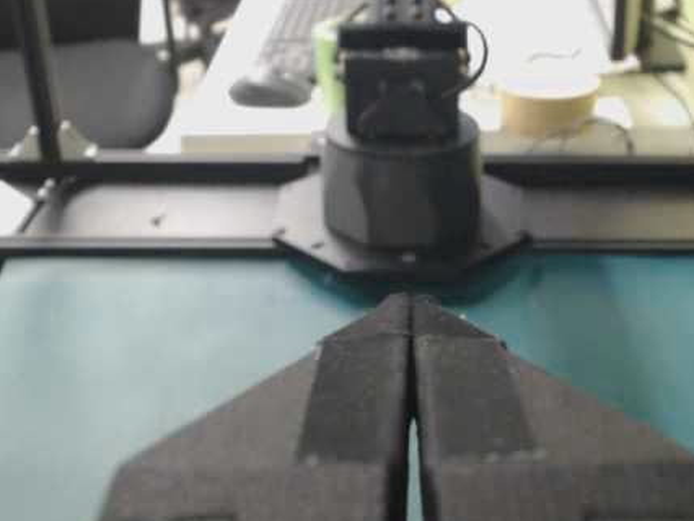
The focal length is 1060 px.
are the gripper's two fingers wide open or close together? they're close together, with just a thin gap between them.
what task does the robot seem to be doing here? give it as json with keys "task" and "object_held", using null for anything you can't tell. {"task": null, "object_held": null}
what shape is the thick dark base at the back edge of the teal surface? it's a round, cylinder-like shape sitting on a flat plate with angled corners.
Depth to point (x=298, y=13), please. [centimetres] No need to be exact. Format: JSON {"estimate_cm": 134}
